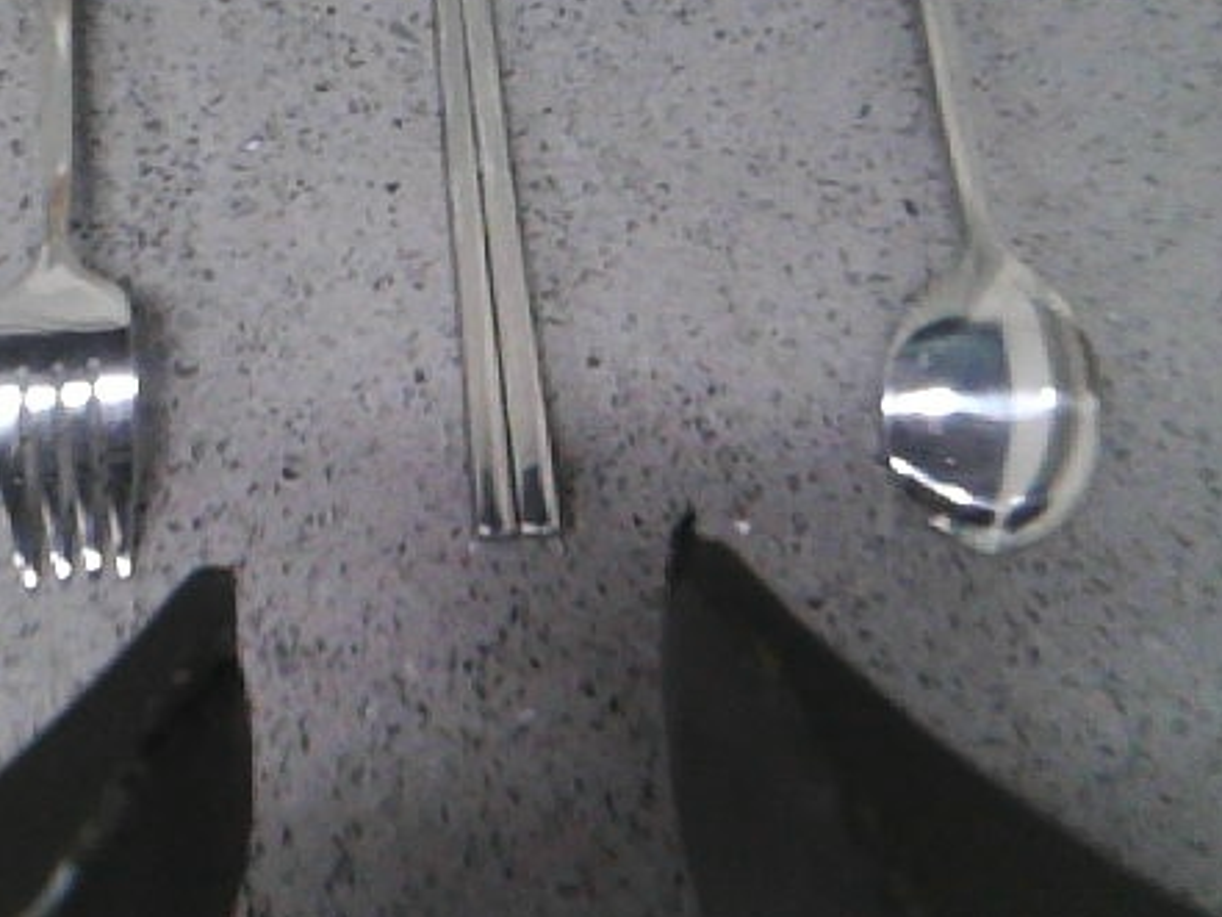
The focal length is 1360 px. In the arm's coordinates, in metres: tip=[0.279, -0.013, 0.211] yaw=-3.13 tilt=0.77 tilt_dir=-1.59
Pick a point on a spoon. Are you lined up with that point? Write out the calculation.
Spoon: pixel (990, 403)
Going straight down, the gripper lands at: (447, 757)
Error right in the picture ≈ 0.093 m
Error up in the picture ≈ 0.055 m
Picture right, in the arm's axes = (cos(yaw), sin(yaw)) = (cos(-3.13), sin(-3.13)) = (-1.000, -0.012)
Picture up, in the arm's axes = (-sin(yaw), cos(yaw)) = (0.012, -1.000)
Move = error right · picture right + error up · picture up = 0.093 · (-1.000, -0.012) + 0.055 · (0.012, -1.000) = (-0.092, -0.056) m
Goal = tip + move = (0.279, -0.013) + (-0.092, -0.056) = (0.187, -0.069) m
Length of the move = √((-0.092)² + (-0.056)²) = 0.108 m
Lined up (within 0.02 m)? 0.108 ≥ 0.02, so no
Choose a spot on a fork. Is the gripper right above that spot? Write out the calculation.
Fork: pixel (56, 339)
Going straight down, the gripper lands at: (447, 757)
Error right in the picture ≈ -0.063 m
Error up in the picture ≈ 0.064 m
Picture right, in the arm's axes = (cos(yaw), sin(yaw)) = (cos(-3.13), sin(-3.13)) = (-1.000, -0.012)
Picture up, in the arm's axes = (-sin(yaw), cos(yaw)) = (0.012, -1.000)
Move = error right · picture right + error up · picture up = -0.063 · (-1.000, -0.012) + 0.064 · (0.012, -1.000) = (0.064, -0.063) m
Goal = tip + move = (0.279, -0.013) + (0.064, -0.063) = (0.343, -0.076) m
Length of the move = √(0.064² + (-0.063)²) = 0.090 m
Lined up (within 0.02 m)? 0.090 ≥ 0.02, so no
